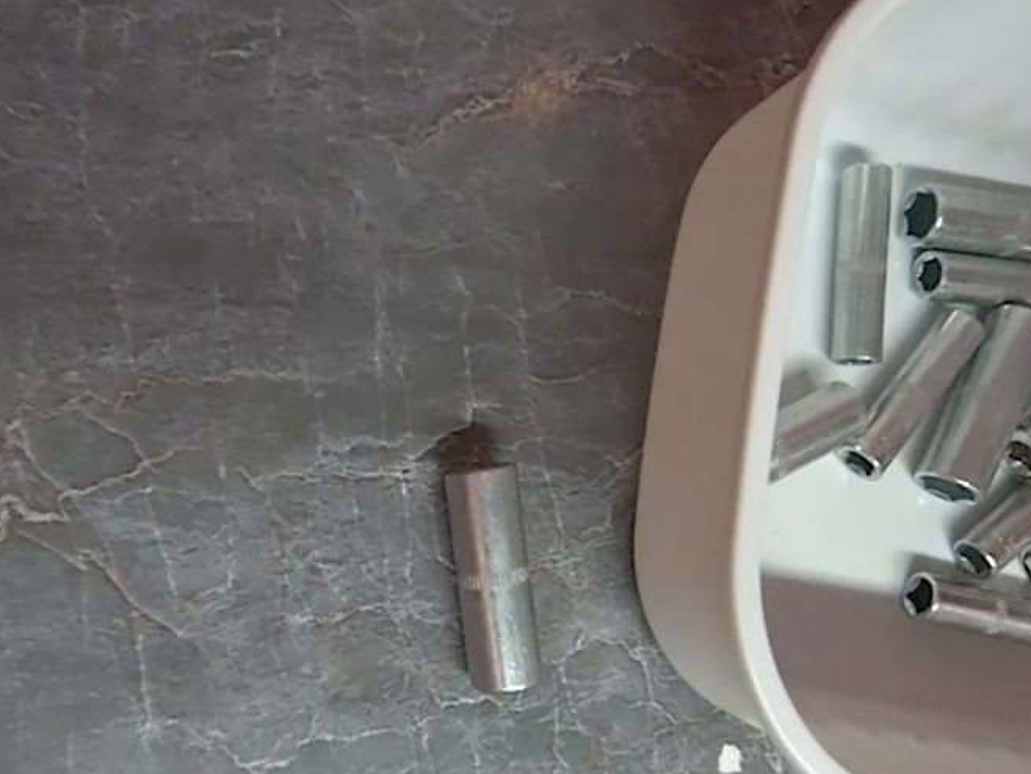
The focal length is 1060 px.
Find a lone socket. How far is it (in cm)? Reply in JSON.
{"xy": [484, 583], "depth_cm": 23.7}
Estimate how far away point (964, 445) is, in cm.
27.0
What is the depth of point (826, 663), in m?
0.269
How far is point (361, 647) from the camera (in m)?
0.243
